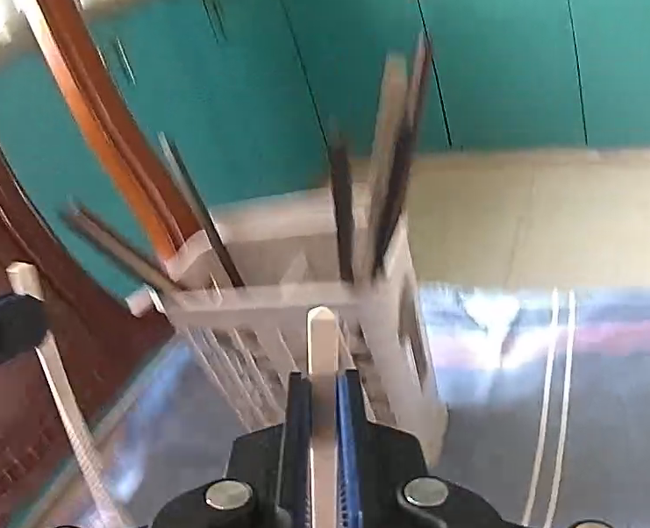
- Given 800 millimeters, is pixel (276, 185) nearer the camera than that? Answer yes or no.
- no
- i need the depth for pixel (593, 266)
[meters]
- 1.059 meters
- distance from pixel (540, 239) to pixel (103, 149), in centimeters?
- 104.2 centimeters
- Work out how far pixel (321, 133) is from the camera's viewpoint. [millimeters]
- 1665 millimeters
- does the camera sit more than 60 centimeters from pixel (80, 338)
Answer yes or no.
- no
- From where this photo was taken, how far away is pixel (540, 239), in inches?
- 46.9 inches
